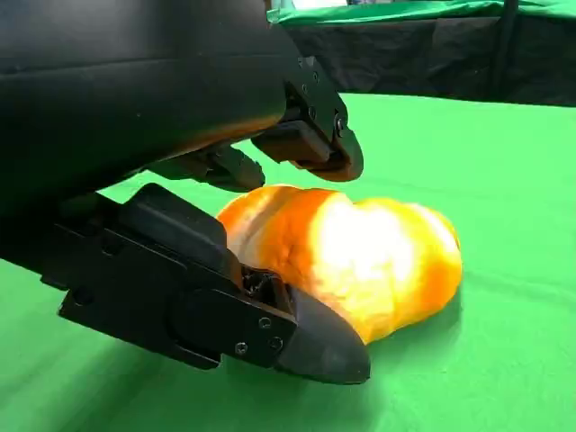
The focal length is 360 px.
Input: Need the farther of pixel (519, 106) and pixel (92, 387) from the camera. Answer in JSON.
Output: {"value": "pixel (519, 106)"}
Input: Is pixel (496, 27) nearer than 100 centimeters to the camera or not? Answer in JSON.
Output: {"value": true}
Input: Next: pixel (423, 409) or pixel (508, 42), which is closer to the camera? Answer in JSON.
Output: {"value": "pixel (423, 409)"}
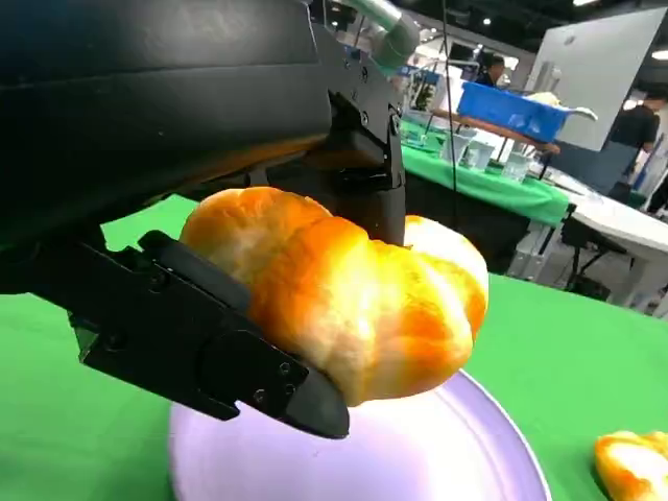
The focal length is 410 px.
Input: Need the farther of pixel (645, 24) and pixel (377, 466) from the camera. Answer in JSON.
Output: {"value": "pixel (645, 24)"}
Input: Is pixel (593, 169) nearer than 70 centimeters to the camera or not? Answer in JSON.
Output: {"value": false}
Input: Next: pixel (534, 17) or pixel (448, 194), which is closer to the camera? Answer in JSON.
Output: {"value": "pixel (448, 194)"}
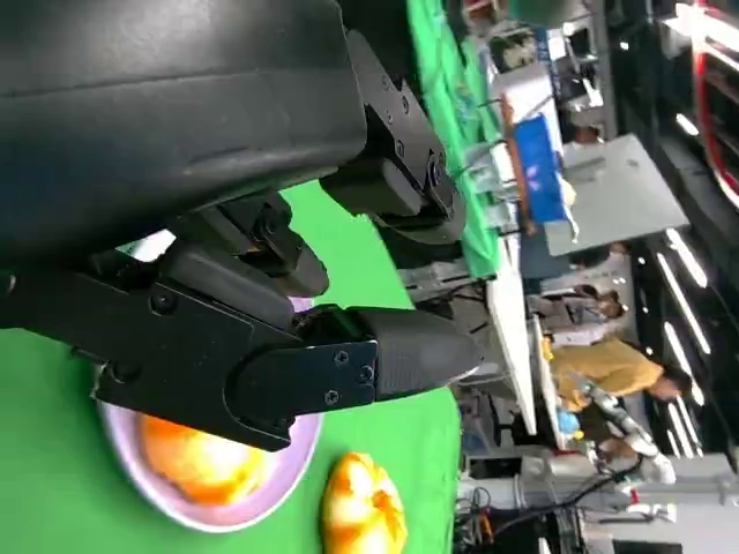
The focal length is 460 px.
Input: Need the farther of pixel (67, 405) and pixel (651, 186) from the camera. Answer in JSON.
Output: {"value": "pixel (651, 186)"}
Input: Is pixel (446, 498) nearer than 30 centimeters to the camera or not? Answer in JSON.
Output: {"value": false}
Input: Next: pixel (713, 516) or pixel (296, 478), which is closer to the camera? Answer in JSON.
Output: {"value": "pixel (296, 478)"}
